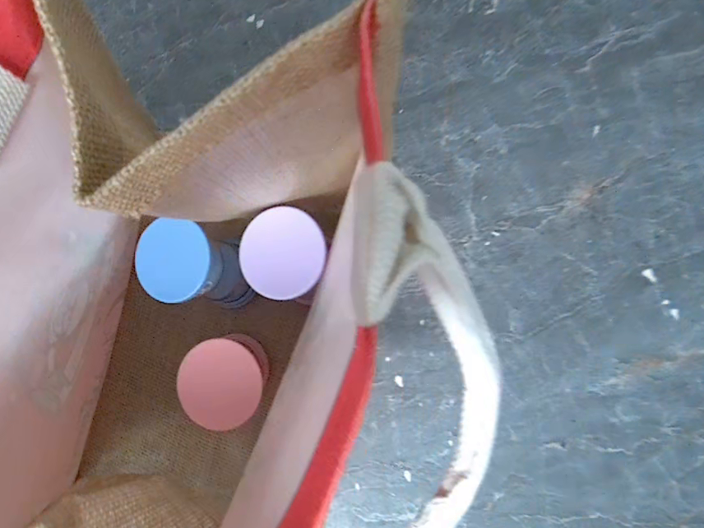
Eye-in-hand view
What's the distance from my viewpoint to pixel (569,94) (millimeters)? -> 389 mm
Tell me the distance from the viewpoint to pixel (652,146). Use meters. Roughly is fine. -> 0.39 m
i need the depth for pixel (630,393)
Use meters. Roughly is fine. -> 0.37 m
